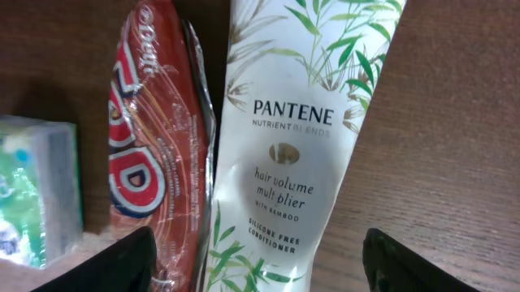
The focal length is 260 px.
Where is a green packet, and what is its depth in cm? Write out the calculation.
Location: (41, 199)
Edges: (41, 121), (41, 268)
Apparent size = 268 - 121 = 147 px
Actual size: about 7.2 cm
Distance = focal length * actual size / apparent size = 260 * 7.2 / 147 = 12.7 cm
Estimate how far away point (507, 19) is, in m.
0.112
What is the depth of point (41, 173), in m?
0.122
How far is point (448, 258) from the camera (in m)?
0.132
